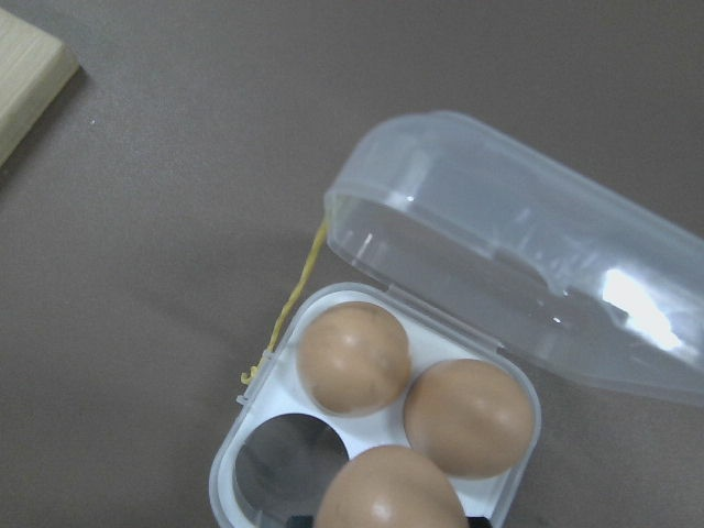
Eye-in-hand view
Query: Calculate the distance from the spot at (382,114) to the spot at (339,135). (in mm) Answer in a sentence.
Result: Taking depth into account, the spot at (382,114) and the spot at (339,135) are 25 millimeters apart.
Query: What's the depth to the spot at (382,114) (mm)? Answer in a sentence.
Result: In camera coordinates, the spot at (382,114) has a depth of 255 millimeters.
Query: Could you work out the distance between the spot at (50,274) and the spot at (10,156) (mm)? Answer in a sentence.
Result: Between the spot at (50,274) and the spot at (10,156), the distance is 60 millimeters.
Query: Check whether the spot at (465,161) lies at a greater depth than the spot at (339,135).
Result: No
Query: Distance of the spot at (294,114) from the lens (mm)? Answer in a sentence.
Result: The spot at (294,114) lies at roughly 251 millimeters from the camera.
